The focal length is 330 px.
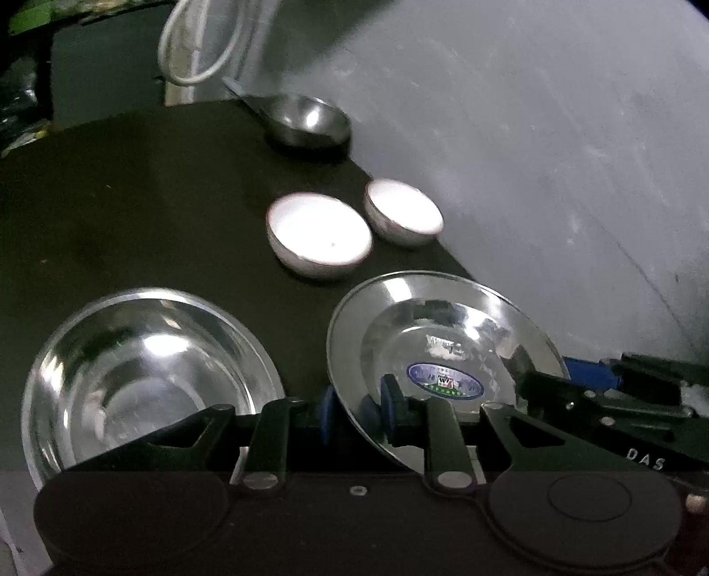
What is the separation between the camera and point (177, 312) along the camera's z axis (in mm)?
190

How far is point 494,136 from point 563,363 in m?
0.234

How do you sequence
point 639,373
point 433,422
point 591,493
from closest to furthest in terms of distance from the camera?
1. point 591,493
2. point 433,422
3. point 639,373

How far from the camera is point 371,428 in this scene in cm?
14.6

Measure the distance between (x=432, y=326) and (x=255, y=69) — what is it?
0.670 meters

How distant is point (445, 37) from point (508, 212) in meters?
0.213

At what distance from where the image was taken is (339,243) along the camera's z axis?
0.301 meters

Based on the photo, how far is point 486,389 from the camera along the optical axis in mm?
186

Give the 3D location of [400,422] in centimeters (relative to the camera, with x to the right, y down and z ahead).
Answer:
(1.3, 3.7, 10.0)

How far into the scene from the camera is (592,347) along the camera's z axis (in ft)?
0.910

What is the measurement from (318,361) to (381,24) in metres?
0.415

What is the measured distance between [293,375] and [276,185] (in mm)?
227

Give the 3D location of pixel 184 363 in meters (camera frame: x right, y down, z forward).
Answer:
(-0.111, 0.036, 0.188)

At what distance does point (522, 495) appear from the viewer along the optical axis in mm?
49

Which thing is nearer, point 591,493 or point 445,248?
point 591,493

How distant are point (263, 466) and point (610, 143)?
1.075ft

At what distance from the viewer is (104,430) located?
0.143 m

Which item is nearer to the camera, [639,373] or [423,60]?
[639,373]

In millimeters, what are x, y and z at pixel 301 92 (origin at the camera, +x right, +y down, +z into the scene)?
(-97, -361, 471)

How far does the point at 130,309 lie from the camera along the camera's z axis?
0.574ft

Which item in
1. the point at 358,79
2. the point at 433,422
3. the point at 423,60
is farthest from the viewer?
the point at 358,79

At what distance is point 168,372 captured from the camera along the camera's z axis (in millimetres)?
181

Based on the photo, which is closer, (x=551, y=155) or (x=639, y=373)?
(x=639, y=373)
